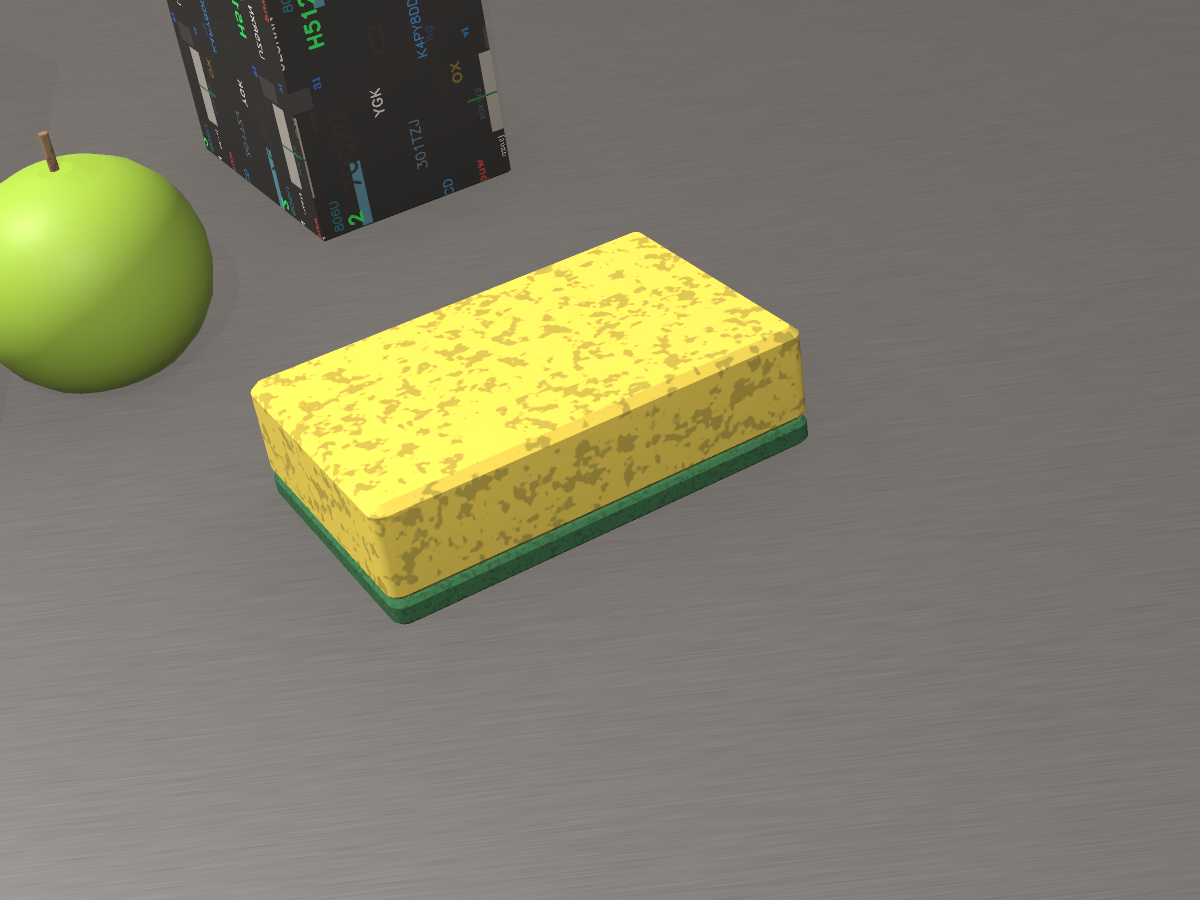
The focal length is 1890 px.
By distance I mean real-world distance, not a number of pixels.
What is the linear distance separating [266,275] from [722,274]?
13.6 centimetres

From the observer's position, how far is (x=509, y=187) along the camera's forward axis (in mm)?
579

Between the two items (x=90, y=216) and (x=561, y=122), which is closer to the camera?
(x=90, y=216)

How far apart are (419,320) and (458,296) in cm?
7.4

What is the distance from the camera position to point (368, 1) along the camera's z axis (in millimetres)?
539

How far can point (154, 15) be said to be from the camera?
76.3 centimetres

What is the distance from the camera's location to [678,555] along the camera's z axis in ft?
1.34

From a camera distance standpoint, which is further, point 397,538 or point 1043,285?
point 1043,285

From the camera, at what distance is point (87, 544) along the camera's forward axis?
1.456 feet

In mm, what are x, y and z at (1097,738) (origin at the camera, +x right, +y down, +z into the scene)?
(91, 53, 344)

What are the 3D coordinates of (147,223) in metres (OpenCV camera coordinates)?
(-0.114, -0.057, 0.475)

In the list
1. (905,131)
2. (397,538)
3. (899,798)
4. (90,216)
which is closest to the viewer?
(899,798)

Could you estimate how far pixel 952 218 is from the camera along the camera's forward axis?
0.52 metres

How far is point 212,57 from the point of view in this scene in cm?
58.8

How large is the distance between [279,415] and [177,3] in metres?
0.23

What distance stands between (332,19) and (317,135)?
0.03m

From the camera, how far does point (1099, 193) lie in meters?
0.52
